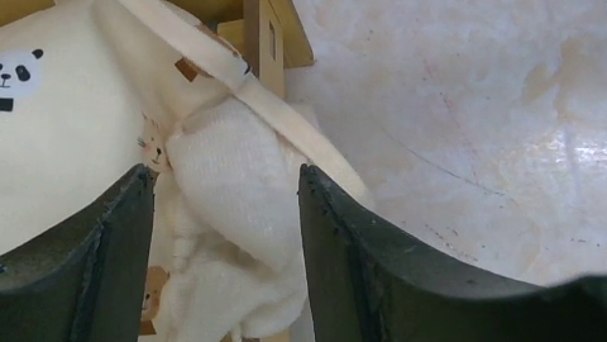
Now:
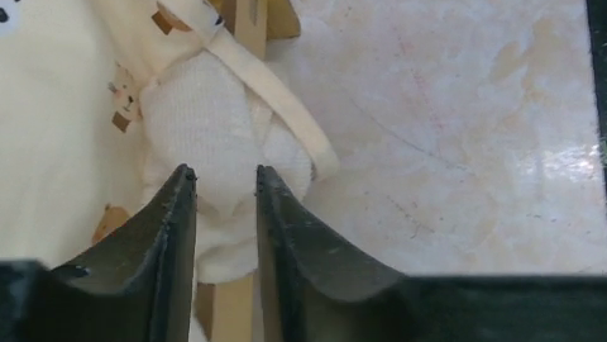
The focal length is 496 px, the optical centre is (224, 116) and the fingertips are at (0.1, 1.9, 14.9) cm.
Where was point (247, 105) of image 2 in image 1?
[280, 154]
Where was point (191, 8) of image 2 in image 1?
[220, 60]
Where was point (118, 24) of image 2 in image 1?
[139, 73]
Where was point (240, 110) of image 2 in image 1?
[275, 160]
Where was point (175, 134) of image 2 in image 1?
[210, 188]
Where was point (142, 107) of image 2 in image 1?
[170, 157]
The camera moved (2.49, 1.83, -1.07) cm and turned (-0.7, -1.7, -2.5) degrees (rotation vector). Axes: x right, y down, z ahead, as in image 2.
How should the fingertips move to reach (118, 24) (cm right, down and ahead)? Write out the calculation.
In image 1: (139, 73)
Lens distortion: small
Without the rotation = (139, 73) rotated by (0.7, 1.7, 2.5) degrees = (156, 64)
Parallax in y = 64 - 24 = 40 px
Pixels from centre = 64 - 116 = -52 px
Depth = (focal length * move down - pixels from centre * move ahead) / parallax = (496 * 1.83 - (-52) * (-1.07)) / 40 = (907.68 - 55.64) / 40 = 852.04 / 40 = 21.3 cm
Right of the camera = (x - centre x) * depth / focal length = (118 - 224) * 21.3 / 496 = -4.6 cm
Down from the camera = (y - centre y) * depth / focal length = (24 - 116) * 21.3 / 496 = -4.0 cm
Offset = (right, down, depth) - fingertips = (-4.6, -4.0, 21.3) - (0.1, 1.9, 14.9) = (-4.7, -5.9, 6.4) cm
If I closed now, would that point be between the fingertips? no
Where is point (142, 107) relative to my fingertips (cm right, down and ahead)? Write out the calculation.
In image 1: (170, 157)
Lens distortion: small
Without the rotation = (170, 157) rotated by (0.7, 1.7, 2.5) degrees = (183, 149)
Parallax in y = 149 - 107 = 42 px
Pixels from centre = 149 - 116 = 33 px
Depth = (focal length * move down - pixels from centre * move ahead) / parallax = (496 * 1.83 - 33 * (-1.07)) / 42 = (907.68 - (-35.31)) / 42 = 942.99 / 42 = 22.5 cm
Right of the camera = (x - centre x) * depth / focal length = (142 - 224) * 22.5 / 496 = -3.7 cm
Down from the camera = (y - centre y) * depth / focal length = (107 - 116) * 22.5 / 496 = -0.4 cm
Offset = (right, down, depth) - fingertips = (-3.7, -0.4, 22.5) - (0.1, 1.9, 14.9) = (-3.8, -2.3, 7.6) cm
If I closed now, would that point be between the fingertips? no
